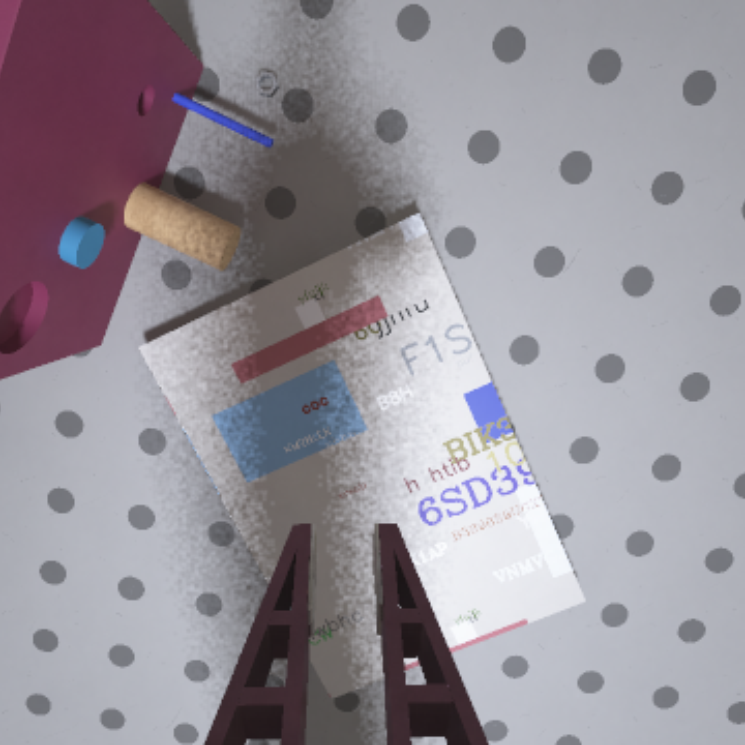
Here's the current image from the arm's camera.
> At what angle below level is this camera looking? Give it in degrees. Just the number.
78
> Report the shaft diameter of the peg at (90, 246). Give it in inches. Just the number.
0.8
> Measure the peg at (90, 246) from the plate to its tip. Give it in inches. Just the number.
0.3
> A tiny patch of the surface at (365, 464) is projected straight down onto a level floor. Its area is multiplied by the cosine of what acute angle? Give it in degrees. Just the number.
0
